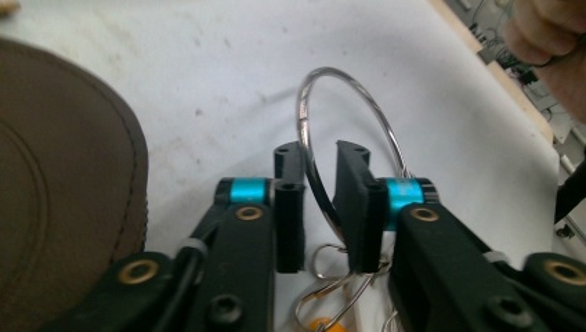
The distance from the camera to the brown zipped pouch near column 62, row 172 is 6.6 cm.
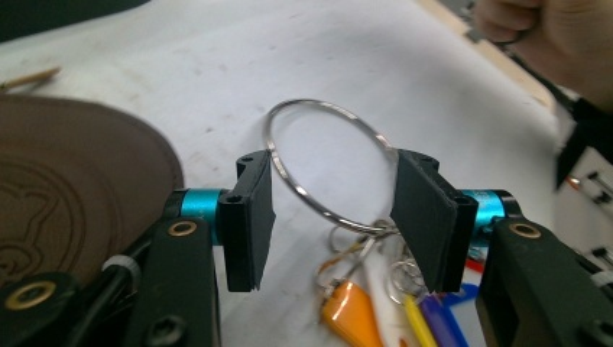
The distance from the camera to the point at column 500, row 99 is 29.4 cm.
